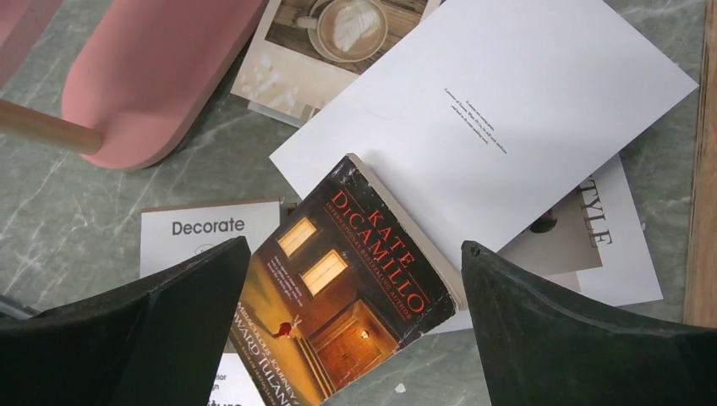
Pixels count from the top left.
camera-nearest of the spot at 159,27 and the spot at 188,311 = the spot at 188,311
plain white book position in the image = 499,109
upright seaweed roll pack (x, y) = no upright seaweed roll pack visible
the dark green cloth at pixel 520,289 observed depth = dark green cloth not found
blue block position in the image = not in this picture
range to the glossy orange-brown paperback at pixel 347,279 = 26.7 centimetres
